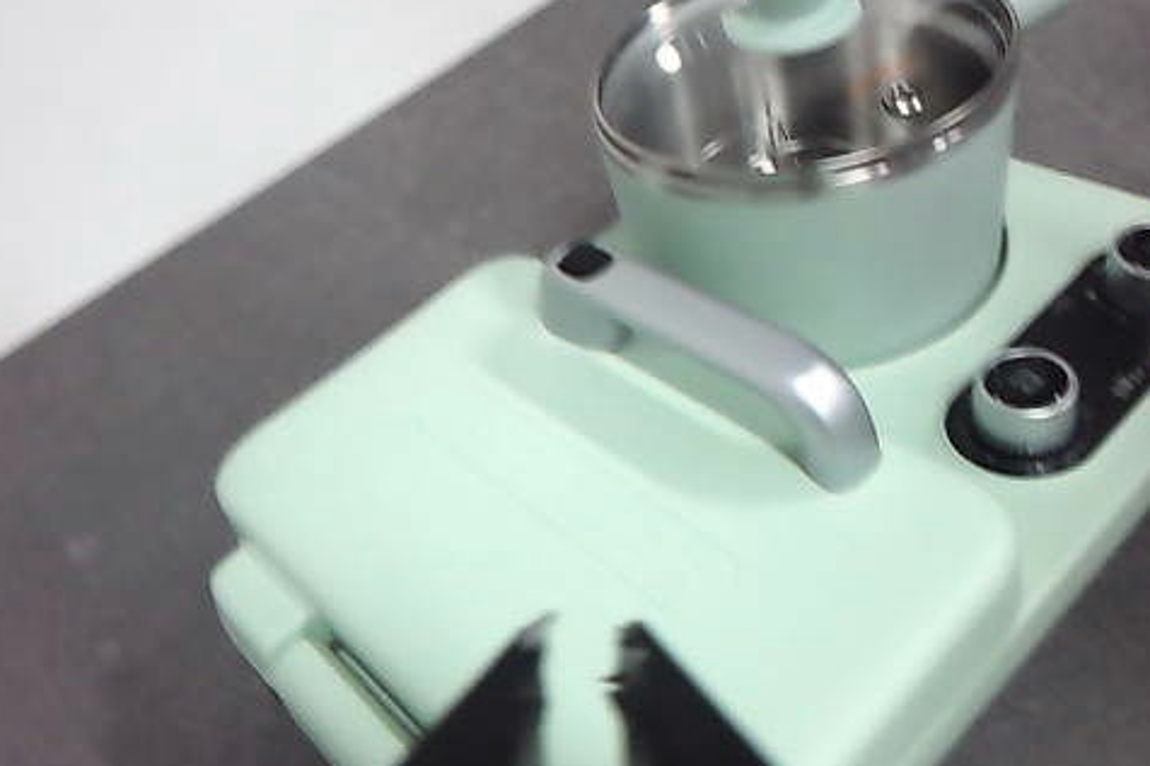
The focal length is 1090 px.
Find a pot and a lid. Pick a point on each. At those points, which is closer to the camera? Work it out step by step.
Pot: pixel (858, 184), depth ≈ 36.1 cm
Lid: pixel (815, 71), depth ≈ 40.8 cm
Compare the depths: 36.1 < 40.8
Closer: pot
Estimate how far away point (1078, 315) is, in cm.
40.2
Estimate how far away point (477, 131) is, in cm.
72.7
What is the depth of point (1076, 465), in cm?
35.9
